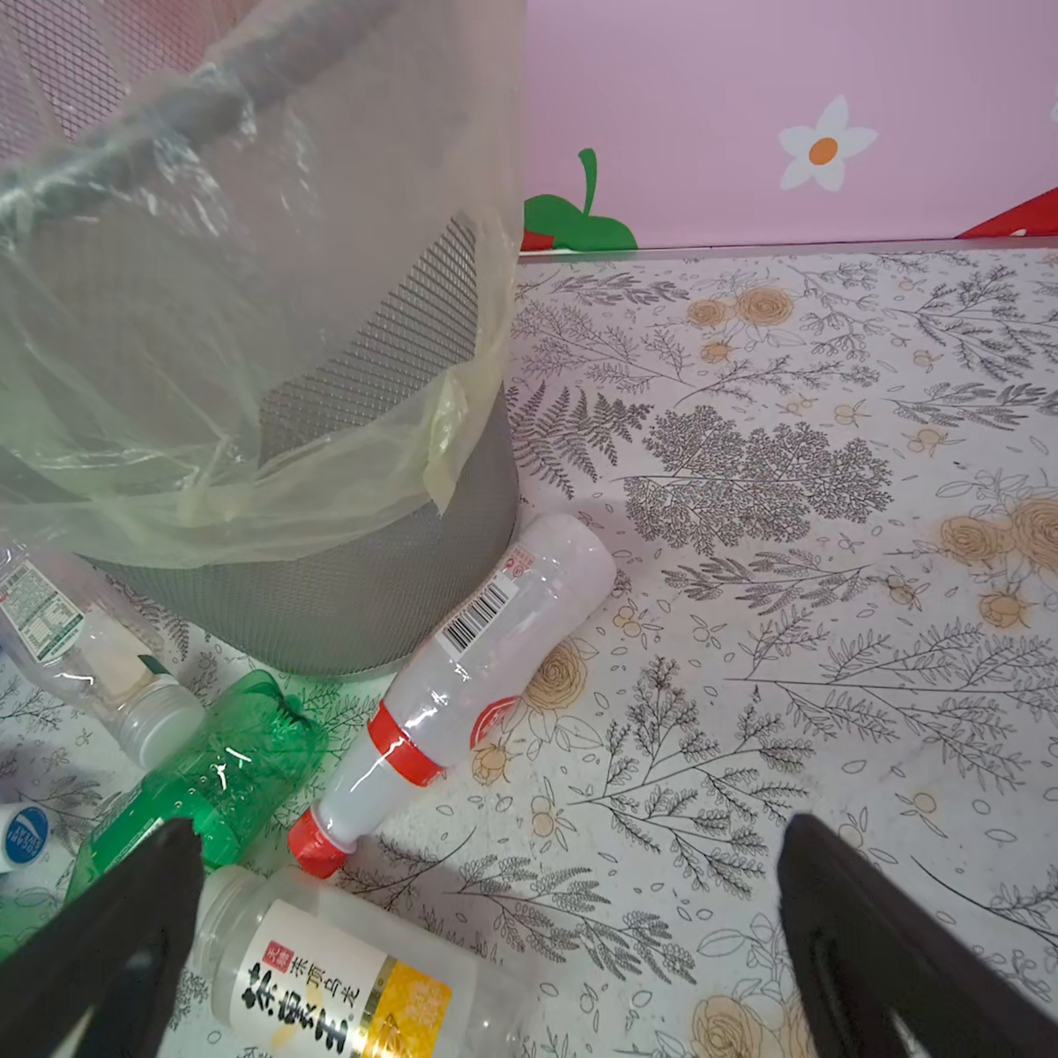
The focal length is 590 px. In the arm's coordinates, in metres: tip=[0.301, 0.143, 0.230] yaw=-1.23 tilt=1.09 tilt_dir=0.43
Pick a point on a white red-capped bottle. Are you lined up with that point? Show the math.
White red-capped bottle: at (456, 689)
Going straight down, the gripper lands at: (569, 926)
Error right in the image ≈ -0.043 m
Error up in the image ≈ 0.088 m
Image right, in the arm's axes = (cos(yaw), sin(yaw)) = (cos(-1.23), sin(-1.23)) = (0.334, -0.942)
Image up, in the arm's axes = (-sin(yaw), cos(yaw)) = (0.942, 0.334)
Move = error right × image right + error up × image up = -0.043 × (0.334, -0.942) + 0.088 × (0.942, 0.334) = (0.069, 0.070) m
Target = tip + move = (0.301, 0.143) + (0.069, 0.070) = (0.370, 0.213) m
Length of the move = √(0.069² + 0.070²) = 0.098 m
Lined up (within 0.02 m)? 0.098 ≥ 0.02, so no
